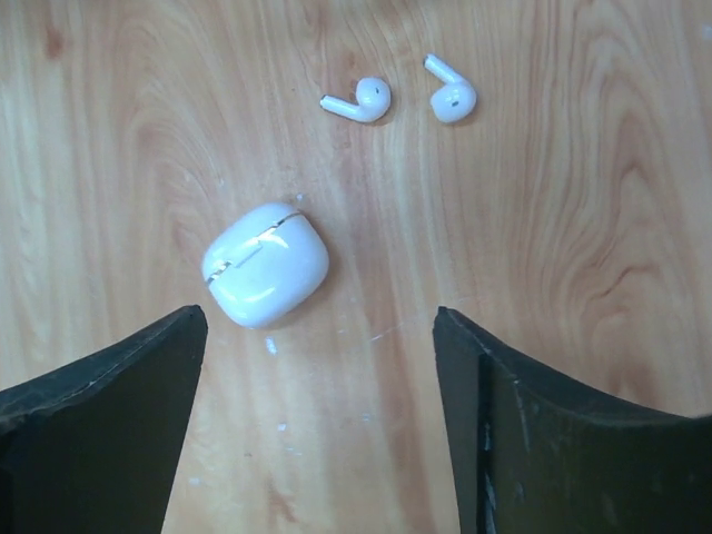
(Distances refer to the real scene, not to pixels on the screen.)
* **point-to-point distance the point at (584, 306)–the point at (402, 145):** 10.1 cm.
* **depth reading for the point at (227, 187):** 22.7 cm.
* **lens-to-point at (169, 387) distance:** 11.6 cm.
